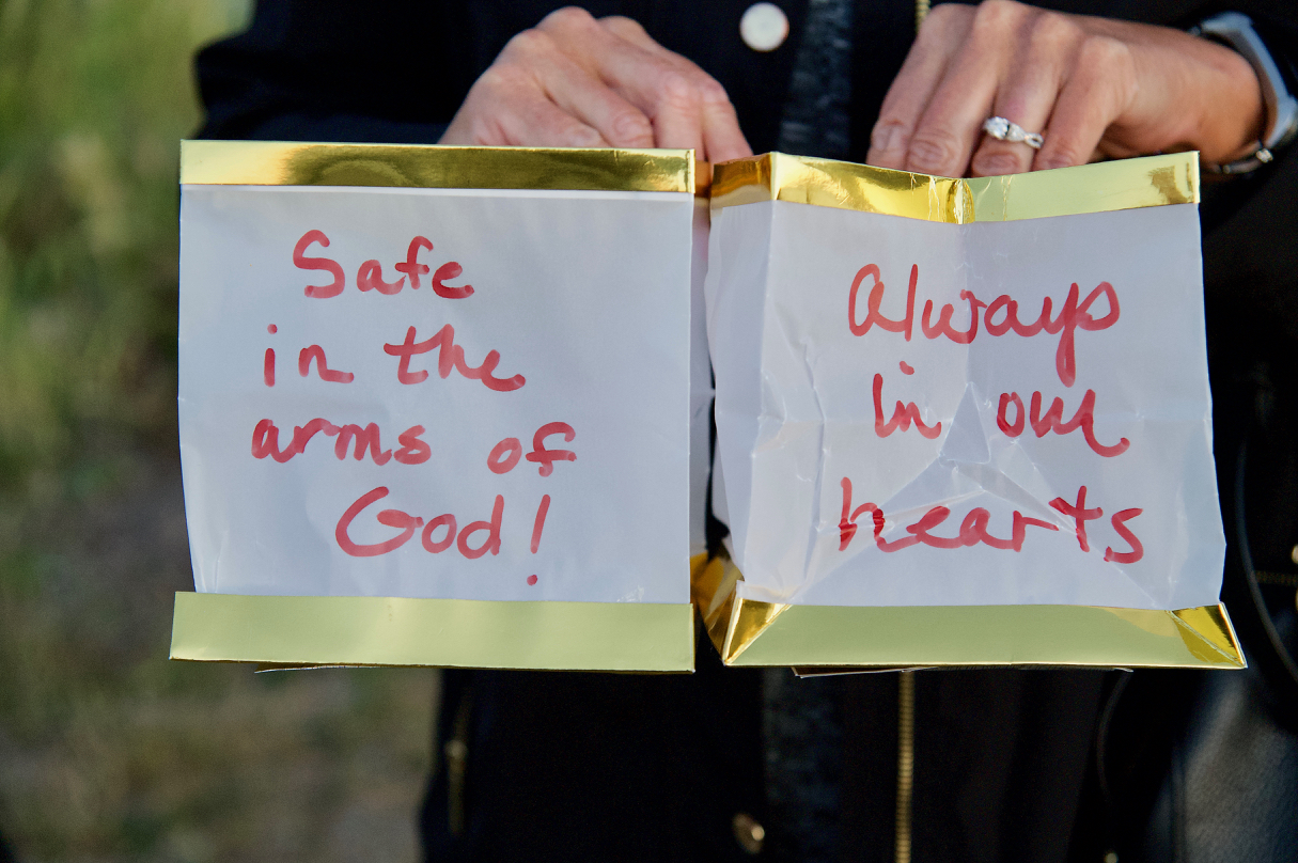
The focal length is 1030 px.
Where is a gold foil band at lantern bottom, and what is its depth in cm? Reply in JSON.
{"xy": [955, 632], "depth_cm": 29.6}
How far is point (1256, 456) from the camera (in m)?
0.437
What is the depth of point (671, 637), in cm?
29.2
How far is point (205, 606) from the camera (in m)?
0.297
